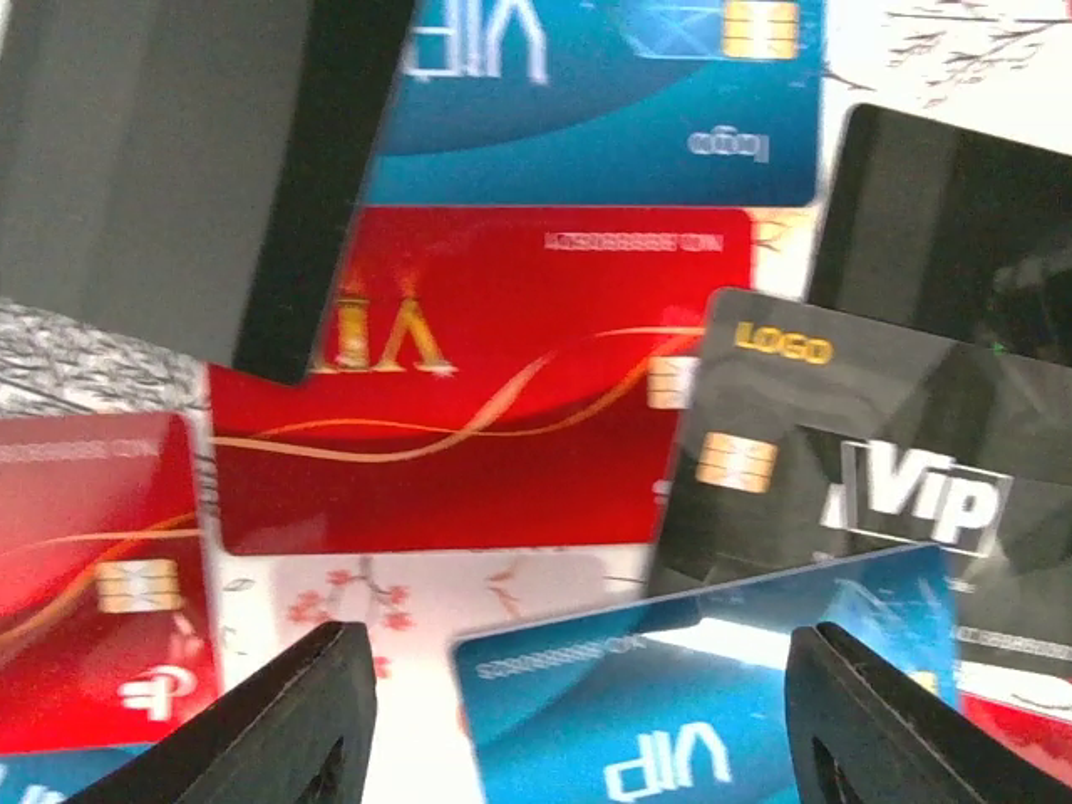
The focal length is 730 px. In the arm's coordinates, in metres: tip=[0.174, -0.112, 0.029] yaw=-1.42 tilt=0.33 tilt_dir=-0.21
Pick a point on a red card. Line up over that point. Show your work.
Red card: at (469, 434)
Going straight down, the gripper lands at: (565, 589)
Offset right in the image ~ -0.014 m
Offset up in the image ~ 0.026 m
Image right, in the arm's axes = (cos(yaw), sin(yaw)) = (cos(-1.42), sin(-1.42)) = (0.150, -0.989)
Image up, in the arm's axes = (-sin(yaw), cos(yaw)) = (0.989, 0.150)
Move = offset right * image right + offset up * image up = -0.014 * (0.150, -0.989) + 0.026 * (0.989, 0.150) = (0.024, 0.018) m
Target = tip + move = (0.174, -0.112) + (0.024, 0.018) = (0.198, -0.094) m
Length of the move = sqrt(0.024**2 + 0.018**2) = 0.030 m
Lined up before the move (within 0.02 m)? 0.030 >= 0.02, so no
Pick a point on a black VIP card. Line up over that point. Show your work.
Black VIP card: at (878, 436)
Going straight down, the gripper lands at: (565, 589)
Offset right in the image ~ 0.053 m
Offset up in the image ~ 0.024 m
Image right, in the arm's axes = (cos(yaw), sin(yaw)) = (cos(-1.42), sin(-1.42)) = (0.150, -0.989)
Image up, in the arm's axes = (-sin(yaw), cos(yaw)) = (0.989, 0.150)
Move = offset right * image right + offset up * image up = 0.053 * (0.150, -0.989) + 0.024 * (0.989, 0.150) = (0.032, -0.049) m
Target = tip + move = (0.174, -0.112) + (0.032, -0.049) = (0.206, -0.161) m
Length of the move = sqrt(0.032**2 + (-0.049)**2) = 0.059 m
Lined up before the move (within 0.02 m)? 0.059 >= 0.02, so no
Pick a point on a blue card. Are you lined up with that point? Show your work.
Blue card: at (598, 101)
Going straight down, the gripper lands at: (565, 589)
Offset right in the image ~ 0.007 m
Offset up in the image ~ 0.077 m
Image right, in the arm's axes = (cos(yaw), sin(yaw)) = (cos(-1.42), sin(-1.42)) = (0.150, -0.989)
Image up, in the arm's axes = (-sin(yaw), cos(yaw)) = (0.989, 0.150)
Move = offset right * image right + offset up * image up = 0.007 * (0.150, -0.989) + 0.077 * (0.989, 0.150) = (0.077, 0.005) m
Target = tip + move = (0.174, -0.112) + (0.077, 0.005) = (0.251, -0.107) m
Length of the move = sqrt(0.077**2 + 0.005**2) = 0.077 m
Lined up (within 0.02 m)? 0.077 >= 0.02, so no
